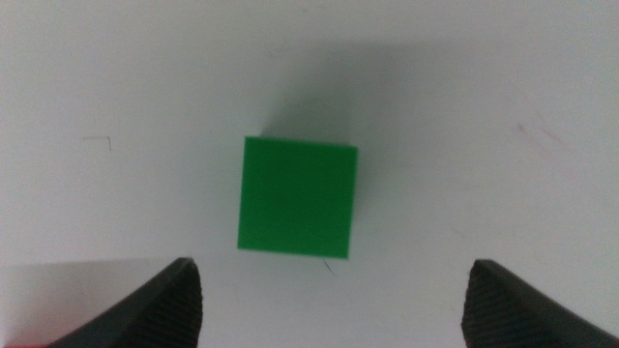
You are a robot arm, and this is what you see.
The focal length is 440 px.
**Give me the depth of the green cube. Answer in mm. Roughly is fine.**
186 millimetres

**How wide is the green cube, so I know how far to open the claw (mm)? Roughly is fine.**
48 millimetres

